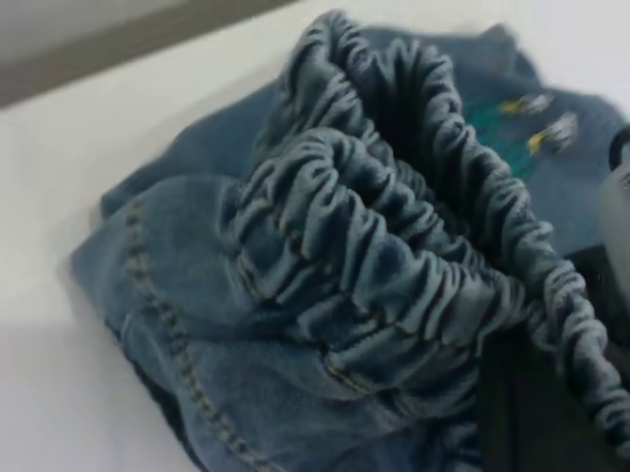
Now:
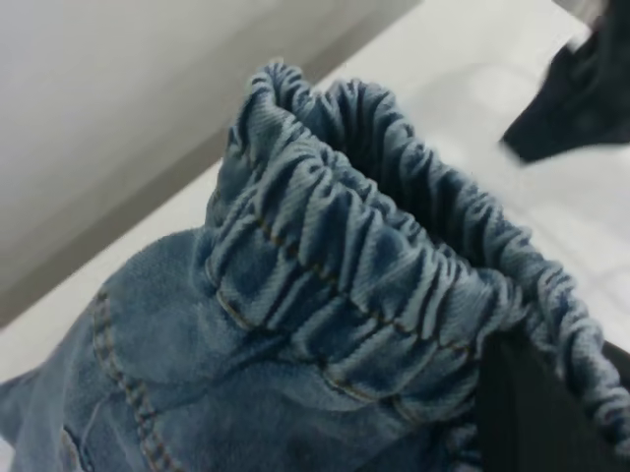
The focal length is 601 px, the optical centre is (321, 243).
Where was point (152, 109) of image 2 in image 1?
out of view
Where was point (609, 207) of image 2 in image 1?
out of view
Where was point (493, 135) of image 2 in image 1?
[627, 45]
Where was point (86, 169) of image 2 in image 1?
out of view
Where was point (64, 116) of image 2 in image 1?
out of view
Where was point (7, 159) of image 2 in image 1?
out of view
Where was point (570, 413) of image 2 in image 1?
on the gripper
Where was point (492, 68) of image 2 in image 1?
out of view
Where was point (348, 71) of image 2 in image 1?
out of view
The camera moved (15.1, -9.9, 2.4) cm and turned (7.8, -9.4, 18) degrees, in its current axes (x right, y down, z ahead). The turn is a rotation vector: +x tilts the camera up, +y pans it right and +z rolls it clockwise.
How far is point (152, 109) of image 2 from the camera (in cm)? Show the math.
Match in image 1: out of view, so can't triangulate
Depth by eye ≈ 45.6 cm
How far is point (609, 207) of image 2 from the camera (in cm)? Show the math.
Match in image 1: out of view, so can't triangulate
Depth by eye ≈ 44.9 cm
